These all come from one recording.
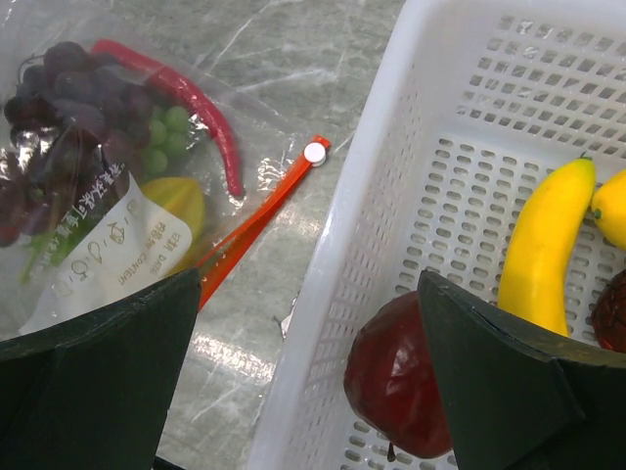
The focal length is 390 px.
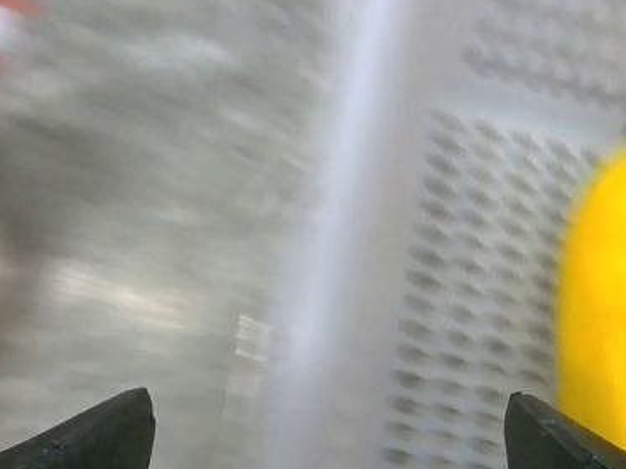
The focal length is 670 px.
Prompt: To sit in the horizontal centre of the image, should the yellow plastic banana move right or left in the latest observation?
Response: left

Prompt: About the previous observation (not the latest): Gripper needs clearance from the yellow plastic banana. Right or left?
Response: left

